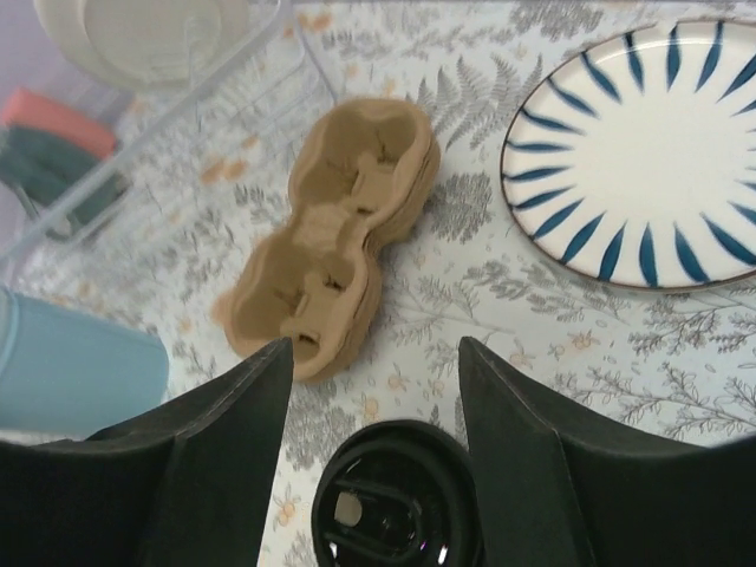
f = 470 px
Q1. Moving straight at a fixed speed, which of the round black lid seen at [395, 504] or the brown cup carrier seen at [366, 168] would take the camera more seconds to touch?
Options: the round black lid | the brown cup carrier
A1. the brown cup carrier

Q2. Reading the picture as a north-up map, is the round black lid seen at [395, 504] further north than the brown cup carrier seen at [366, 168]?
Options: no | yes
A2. no

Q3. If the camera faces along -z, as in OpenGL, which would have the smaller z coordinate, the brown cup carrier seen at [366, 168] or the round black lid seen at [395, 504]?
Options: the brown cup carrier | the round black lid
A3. the brown cup carrier

